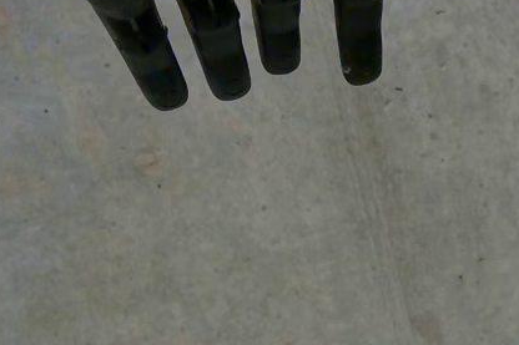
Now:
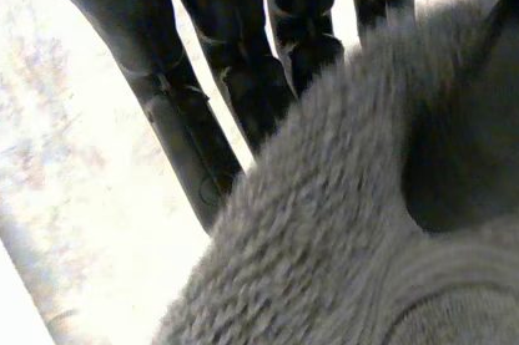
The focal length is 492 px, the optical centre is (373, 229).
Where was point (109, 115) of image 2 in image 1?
[8, 278]
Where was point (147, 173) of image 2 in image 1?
[41, 334]
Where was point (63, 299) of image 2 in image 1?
out of view
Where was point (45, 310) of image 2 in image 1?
out of view
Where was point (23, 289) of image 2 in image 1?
out of view
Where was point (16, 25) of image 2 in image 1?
out of view
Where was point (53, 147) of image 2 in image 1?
out of view
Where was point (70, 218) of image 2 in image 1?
out of view
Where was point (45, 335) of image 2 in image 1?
out of view
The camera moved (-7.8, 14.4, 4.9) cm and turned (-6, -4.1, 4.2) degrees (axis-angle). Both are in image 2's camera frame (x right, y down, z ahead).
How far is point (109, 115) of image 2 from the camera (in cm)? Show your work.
In image 1: (8, 278)
Lens distortion: small
With the camera's turn undone = (8, 278) rotated by (6, 4.1, -4.2) degrees = (65, 249)
Shift in y = 249 - 115 = 134 px
Pixels from centre = 249 - 229 = 20 px
Depth = (focal length * move down - pixels from centre * move ahead) / shift = (492 * 14.4 - 20 * 4.9) / 134 = (7084.8 - 98) / 134 = 6986.8 / 134 = 52.1 cm
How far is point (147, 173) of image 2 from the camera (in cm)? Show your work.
In image 1: (41, 334)
Lens distortion: small
With the camera's turn undone = (41, 334) rotated by (6, 4.1, -4.2) degrees = (101, 299)
Shift in y = 299 - 173 = 126 px
Pixels from centre = 299 - 229 = 70 px
Depth = (focal length * move down - pixels from centre * move ahead) / shift = (492 * 14.4 - 70 * 4.9) / 126 = (7084.8 - 343) / 126 = 6741.8 / 126 = 53.5 cm
